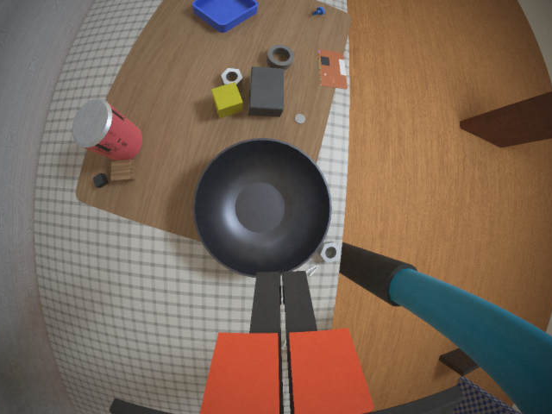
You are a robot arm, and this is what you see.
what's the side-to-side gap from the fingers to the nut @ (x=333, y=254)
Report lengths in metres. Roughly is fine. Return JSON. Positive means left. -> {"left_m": -0.09}
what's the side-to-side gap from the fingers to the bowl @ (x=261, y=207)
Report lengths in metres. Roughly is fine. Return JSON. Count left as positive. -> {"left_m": 0.03}
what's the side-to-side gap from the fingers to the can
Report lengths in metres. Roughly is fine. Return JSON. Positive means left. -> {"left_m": 0.21}
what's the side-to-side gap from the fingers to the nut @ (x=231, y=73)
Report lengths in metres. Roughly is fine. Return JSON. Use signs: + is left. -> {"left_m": 0.08}
